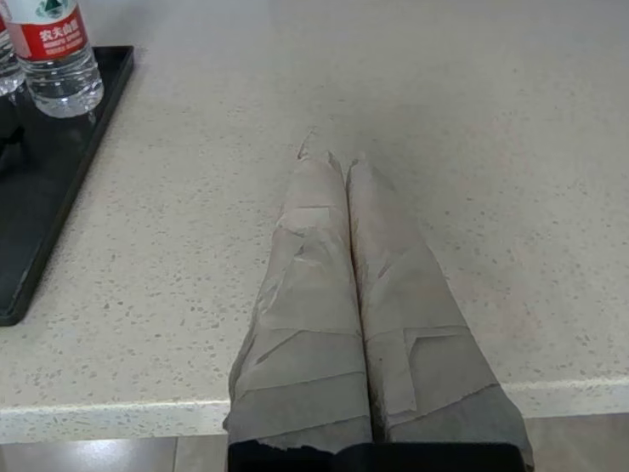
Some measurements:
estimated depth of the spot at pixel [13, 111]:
48.1 centimetres
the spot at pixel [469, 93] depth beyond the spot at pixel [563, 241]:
12.4 centimetres
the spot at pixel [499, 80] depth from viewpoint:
50.2 centimetres
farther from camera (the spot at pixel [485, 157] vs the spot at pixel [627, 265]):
the spot at pixel [485, 157]
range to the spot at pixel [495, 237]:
36.8 centimetres
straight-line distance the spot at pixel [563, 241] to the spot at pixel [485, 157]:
9.5 centimetres
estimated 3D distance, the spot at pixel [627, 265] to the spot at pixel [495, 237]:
8.1 centimetres
